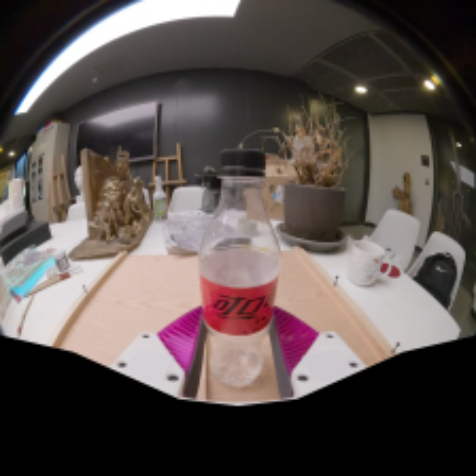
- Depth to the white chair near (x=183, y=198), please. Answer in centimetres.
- Its depth is about 182.6 cm.
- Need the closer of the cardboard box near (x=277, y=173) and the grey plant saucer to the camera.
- The grey plant saucer is nearer the lens.
